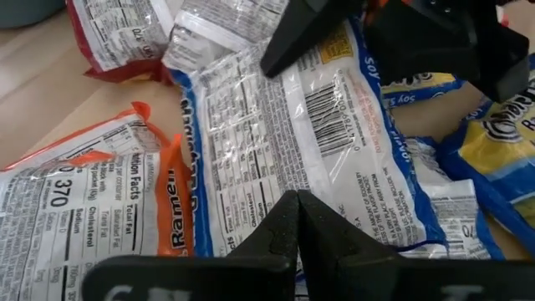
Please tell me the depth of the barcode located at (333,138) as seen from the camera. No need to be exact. 13 cm
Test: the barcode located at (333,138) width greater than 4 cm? Nope
